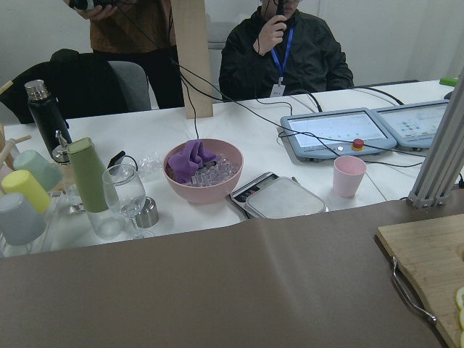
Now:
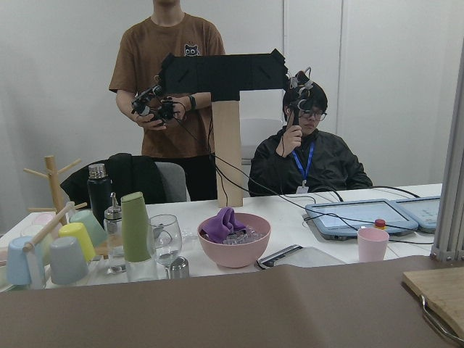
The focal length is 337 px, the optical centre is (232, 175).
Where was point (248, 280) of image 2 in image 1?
[218, 239]
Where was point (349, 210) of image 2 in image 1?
[327, 124]
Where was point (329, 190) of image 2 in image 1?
[307, 92]
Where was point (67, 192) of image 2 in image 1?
[8, 106]
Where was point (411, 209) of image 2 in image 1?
[391, 121]
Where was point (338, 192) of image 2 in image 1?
[315, 95]
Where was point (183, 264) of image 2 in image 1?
[150, 207]
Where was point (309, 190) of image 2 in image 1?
[285, 90]
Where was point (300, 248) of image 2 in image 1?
[274, 177]
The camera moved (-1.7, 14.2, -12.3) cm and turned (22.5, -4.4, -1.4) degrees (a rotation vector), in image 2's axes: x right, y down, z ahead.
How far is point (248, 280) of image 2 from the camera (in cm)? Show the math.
Match in image 1: (218, 239)
Lens distortion: small
With the camera's turn undone = (218, 239) rotated by (-22.5, 4.4, 1.4) degrees = (240, 396)
Shift in y = 396 - 280 = 116 px
Pixels from centre = 396 - 175 = 221 px
Depth = (focal length × move down - pixels from centre × move ahead) / shift = (337 × 14.2 - 221 × (-12.3)) / 116 = (4785.4 - (-2718.3)) / 116 = 7503.7 / 116 = 64.7 cm
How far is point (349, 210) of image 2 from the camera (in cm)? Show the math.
Match in image 1: (327, 124)
Lens distortion: small
With the camera's turn undone = (327, 124) rotated by (-22.5, 4.4, 1.4) degrees = (358, 262)
Shift in y = 262 - 210 = 52 px
Pixels from centre = 262 - 175 = 87 px
Depth = (focal length × move down - pixels from centre × move ahead) / shift = (337 × 14.2 - 87 × (-12.3)) / 52 = (4785.4 - (-1070.1)) / 52 = 5855.5 / 52 = 112.6 cm
